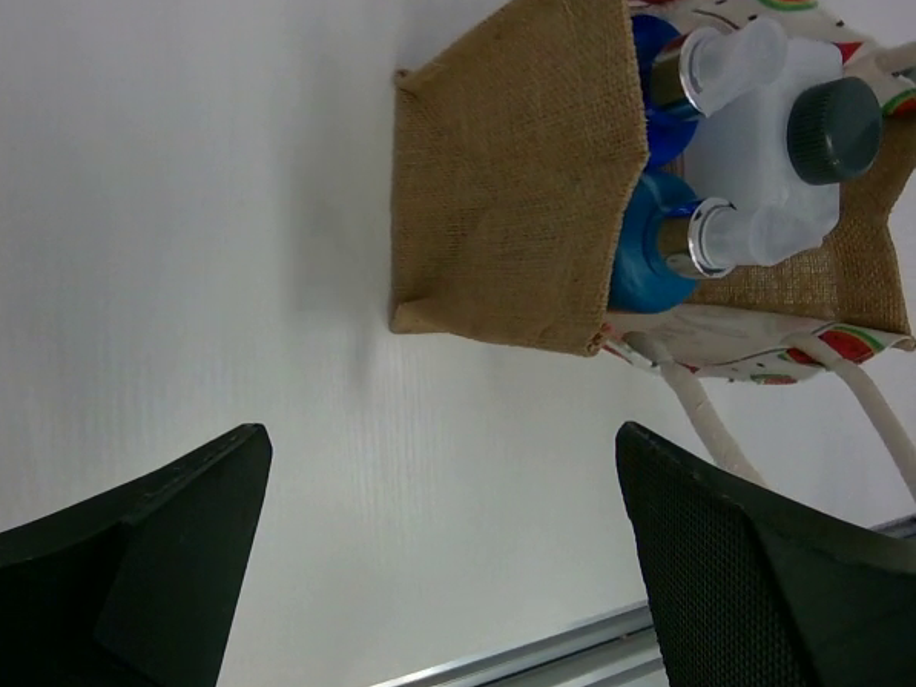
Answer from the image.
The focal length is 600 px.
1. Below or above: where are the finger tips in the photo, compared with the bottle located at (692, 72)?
Below
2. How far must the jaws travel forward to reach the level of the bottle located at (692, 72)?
About 11.5 centimetres
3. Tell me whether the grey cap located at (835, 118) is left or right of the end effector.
Right
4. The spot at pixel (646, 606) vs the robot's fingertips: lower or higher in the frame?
Lower
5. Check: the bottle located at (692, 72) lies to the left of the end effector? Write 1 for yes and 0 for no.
0
